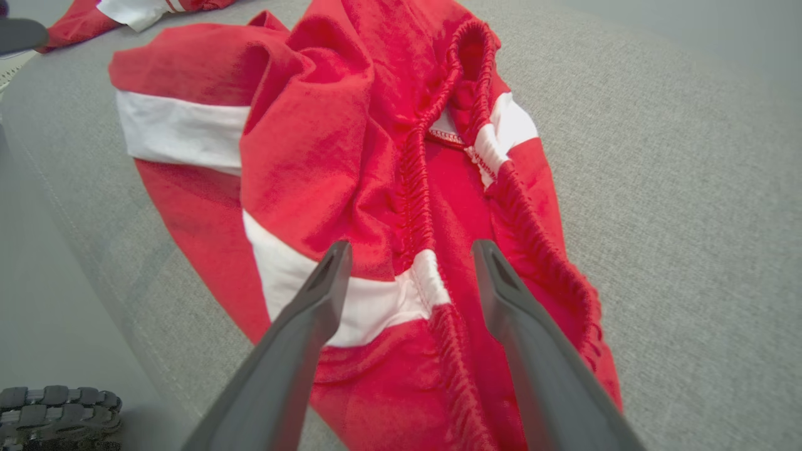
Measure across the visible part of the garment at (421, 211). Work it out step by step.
Physical span: about 17.1 cm
Edge pixels: (209, 290), (548, 165)
Span in pixels = sqrt((548 - 209)^2 + (290 - 165)^2) = 361 px
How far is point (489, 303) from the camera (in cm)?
8.3
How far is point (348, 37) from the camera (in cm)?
13.2
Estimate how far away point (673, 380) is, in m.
0.109
